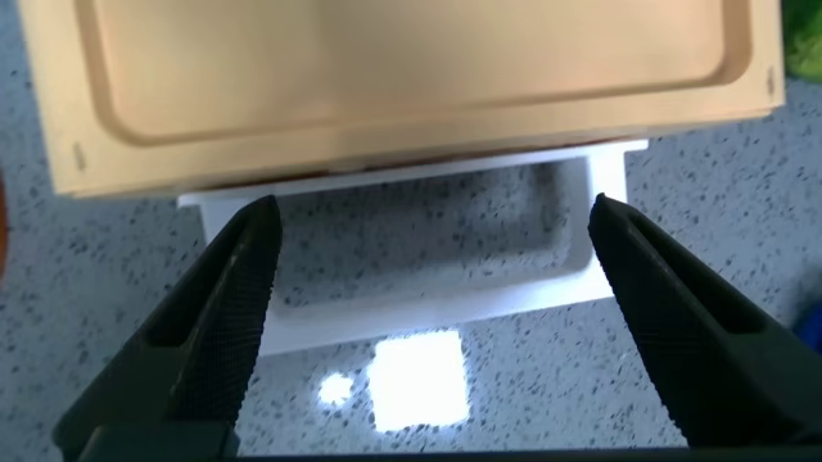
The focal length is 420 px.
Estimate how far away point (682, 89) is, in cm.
11.3
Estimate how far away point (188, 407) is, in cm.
6.8
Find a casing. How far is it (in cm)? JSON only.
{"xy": [411, 64], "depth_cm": 10.5}
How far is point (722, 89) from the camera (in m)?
0.114
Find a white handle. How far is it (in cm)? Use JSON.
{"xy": [437, 308], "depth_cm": 14.4}
